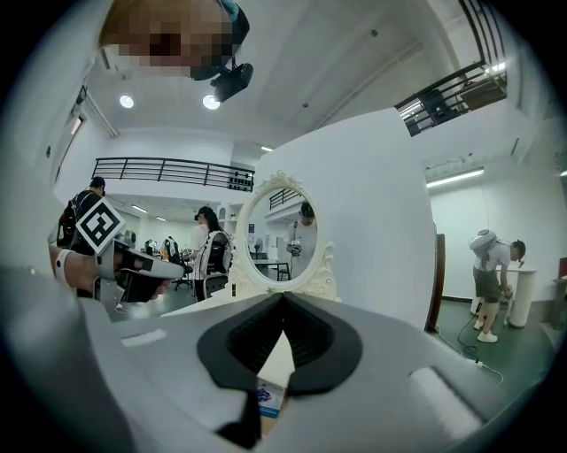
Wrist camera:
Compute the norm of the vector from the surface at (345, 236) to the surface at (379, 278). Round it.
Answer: It's about 13 in.
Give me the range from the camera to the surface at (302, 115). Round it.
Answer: Close to 157 in.
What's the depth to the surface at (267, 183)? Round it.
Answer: It's about 31 in away.
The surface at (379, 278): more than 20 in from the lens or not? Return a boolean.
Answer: True
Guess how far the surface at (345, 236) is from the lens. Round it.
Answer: Close to 32 in.
